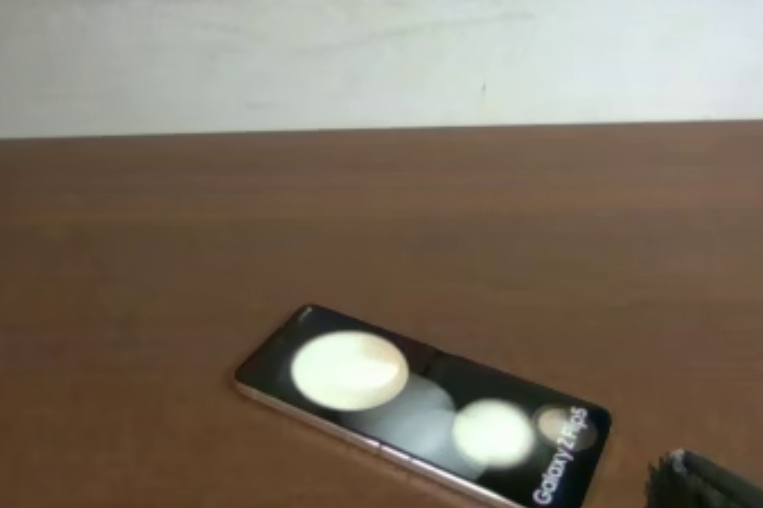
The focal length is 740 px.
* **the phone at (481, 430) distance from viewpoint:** 32.2 centimeters
